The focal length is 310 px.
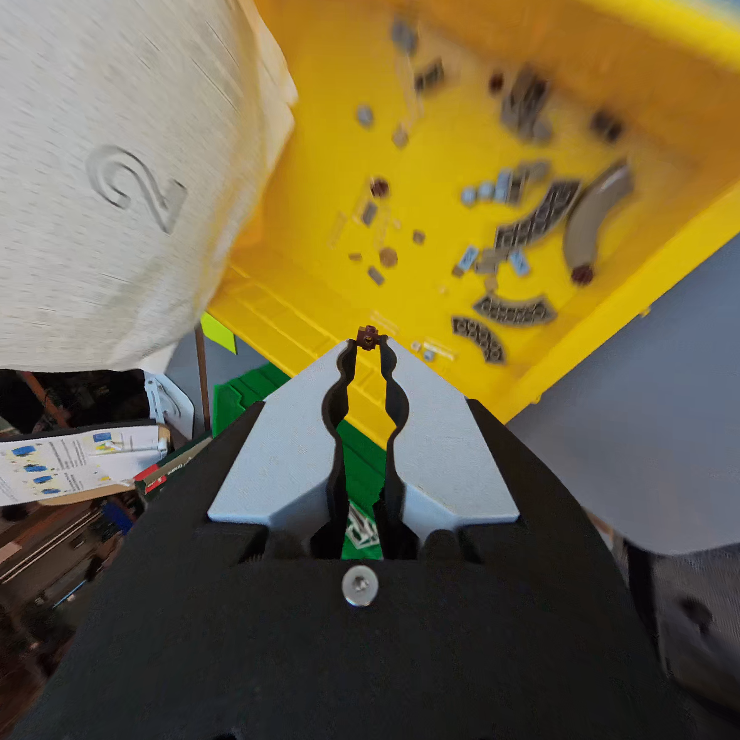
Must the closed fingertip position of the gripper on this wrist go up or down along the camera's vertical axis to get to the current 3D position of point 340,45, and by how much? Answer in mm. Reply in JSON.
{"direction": "up", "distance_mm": 188}

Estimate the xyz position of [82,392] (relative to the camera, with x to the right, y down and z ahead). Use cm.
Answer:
(-208.2, 16.6, 225.0)

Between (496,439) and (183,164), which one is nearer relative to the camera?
(496,439)

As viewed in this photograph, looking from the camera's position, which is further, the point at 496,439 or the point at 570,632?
the point at 496,439

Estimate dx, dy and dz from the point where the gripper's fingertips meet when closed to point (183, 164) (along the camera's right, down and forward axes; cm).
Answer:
(-10.2, -9.8, 1.8)

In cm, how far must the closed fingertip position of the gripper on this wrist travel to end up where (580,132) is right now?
15.5

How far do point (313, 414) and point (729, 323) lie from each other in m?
0.236

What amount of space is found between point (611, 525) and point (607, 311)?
232mm

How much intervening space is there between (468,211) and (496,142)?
0.038 meters

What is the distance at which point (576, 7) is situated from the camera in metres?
0.085

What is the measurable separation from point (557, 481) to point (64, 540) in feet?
19.759

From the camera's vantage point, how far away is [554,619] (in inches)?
1.83

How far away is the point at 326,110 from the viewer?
21.8 centimetres

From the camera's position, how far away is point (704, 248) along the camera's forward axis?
12.8 centimetres

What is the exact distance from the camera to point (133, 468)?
0.658 meters

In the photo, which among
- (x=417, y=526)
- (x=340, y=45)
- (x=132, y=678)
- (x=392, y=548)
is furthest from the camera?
(x=340, y=45)

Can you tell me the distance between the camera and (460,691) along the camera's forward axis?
40 millimetres

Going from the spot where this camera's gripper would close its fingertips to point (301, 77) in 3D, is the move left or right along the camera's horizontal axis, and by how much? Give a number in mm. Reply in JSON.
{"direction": "left", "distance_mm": 46}

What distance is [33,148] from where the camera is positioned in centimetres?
12.7

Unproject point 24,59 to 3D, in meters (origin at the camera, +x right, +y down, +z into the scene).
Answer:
(-0.127, -0.115, 0.114)

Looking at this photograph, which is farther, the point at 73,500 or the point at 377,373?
the point at 73,500

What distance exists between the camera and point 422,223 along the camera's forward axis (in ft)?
0.740

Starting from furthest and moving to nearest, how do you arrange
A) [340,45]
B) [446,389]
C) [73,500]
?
1. [73,500]
2. [340,45]
3. [446,389]

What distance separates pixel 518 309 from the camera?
218mm

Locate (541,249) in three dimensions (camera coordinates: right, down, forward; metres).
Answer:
(0.109, -0.077, 0.197)

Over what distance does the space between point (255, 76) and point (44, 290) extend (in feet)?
0.558

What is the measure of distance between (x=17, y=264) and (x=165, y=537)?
0.540 feet
